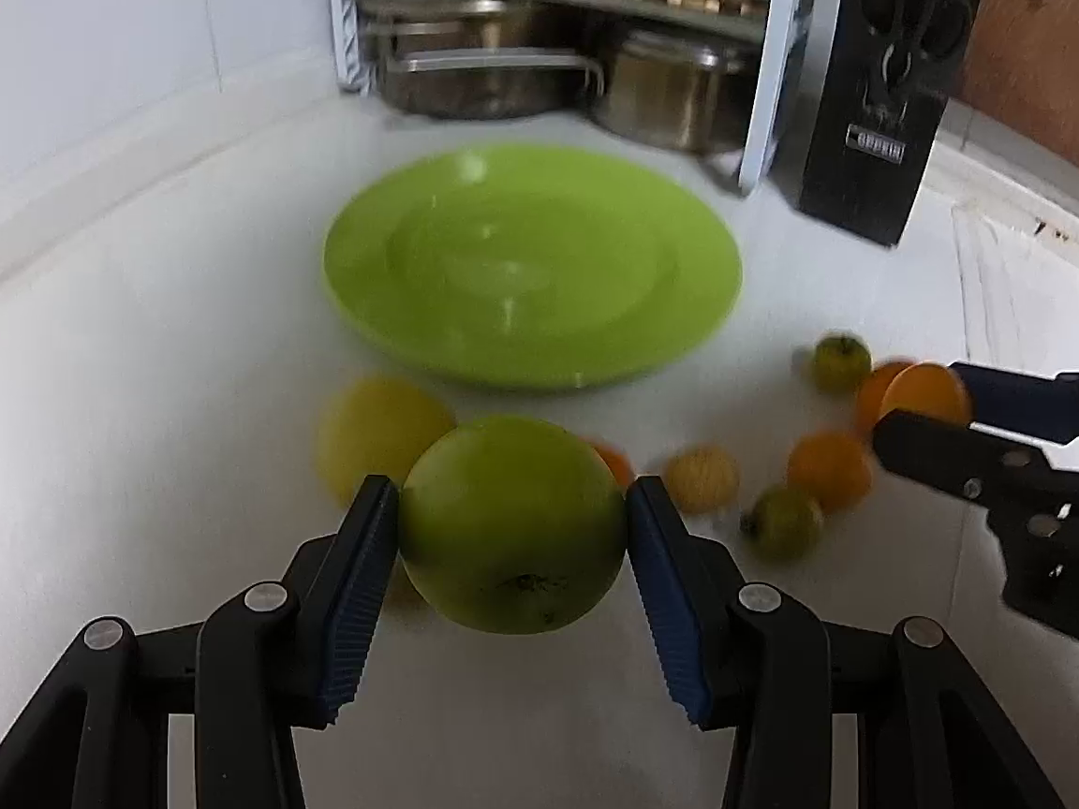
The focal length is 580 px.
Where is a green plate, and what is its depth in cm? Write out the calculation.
Location: (499, 266)
Edge pixels: (323, 255), (740, 278)
Span in the image = sqrt((740 - 323)^2 + (278 - 255)^2) = 418 px
Physical span: about 21.3 cm
Distance from the camera = focal length * physical span / span in the image = 580 * 21.3 / 418 = 29.6 cm
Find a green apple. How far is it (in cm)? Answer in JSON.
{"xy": [509, 510], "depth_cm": 10.1}
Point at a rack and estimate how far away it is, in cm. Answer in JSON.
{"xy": [780, 29], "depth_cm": 28.2}
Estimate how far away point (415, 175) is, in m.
0.352
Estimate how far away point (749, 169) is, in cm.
35.1
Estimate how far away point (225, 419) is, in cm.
22.8
